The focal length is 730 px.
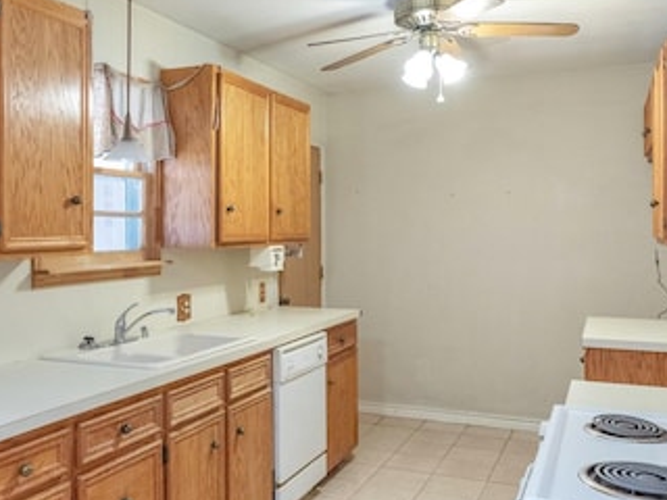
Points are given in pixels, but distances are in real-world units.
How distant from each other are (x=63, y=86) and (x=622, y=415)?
1.98m

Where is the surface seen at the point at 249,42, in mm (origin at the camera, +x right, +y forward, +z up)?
(-470, 3928, 1143)

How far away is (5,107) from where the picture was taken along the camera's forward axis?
2080 mm

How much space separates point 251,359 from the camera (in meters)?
3.13

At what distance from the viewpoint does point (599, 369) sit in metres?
3.52

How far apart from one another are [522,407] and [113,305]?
10.3 ft

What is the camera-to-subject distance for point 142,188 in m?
3.35

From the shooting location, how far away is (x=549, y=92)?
5.00 metres

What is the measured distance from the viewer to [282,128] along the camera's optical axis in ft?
13.1

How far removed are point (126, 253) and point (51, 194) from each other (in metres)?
0.94

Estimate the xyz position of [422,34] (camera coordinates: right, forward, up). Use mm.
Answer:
(375, 3196, 941)

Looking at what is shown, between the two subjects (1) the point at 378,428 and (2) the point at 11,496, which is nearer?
(2) the point at 11,496

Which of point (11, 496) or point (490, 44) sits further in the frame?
point (490, 44)

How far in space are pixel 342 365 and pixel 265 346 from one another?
104 cm

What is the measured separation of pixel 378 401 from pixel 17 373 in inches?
138

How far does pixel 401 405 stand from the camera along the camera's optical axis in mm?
5455

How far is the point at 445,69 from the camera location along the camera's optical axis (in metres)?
3.11

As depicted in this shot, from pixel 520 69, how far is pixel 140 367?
3.41 metres

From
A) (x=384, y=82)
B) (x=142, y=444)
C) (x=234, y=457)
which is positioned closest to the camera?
(x=142, y=444)

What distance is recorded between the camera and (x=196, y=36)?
12.1 feet

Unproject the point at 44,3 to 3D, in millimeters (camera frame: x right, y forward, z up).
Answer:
(-937, 2234, 803)

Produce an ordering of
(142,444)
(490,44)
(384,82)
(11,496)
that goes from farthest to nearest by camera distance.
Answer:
(384,82) → (490,44) → (142,444) → (11,496)

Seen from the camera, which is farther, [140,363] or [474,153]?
[474,153]
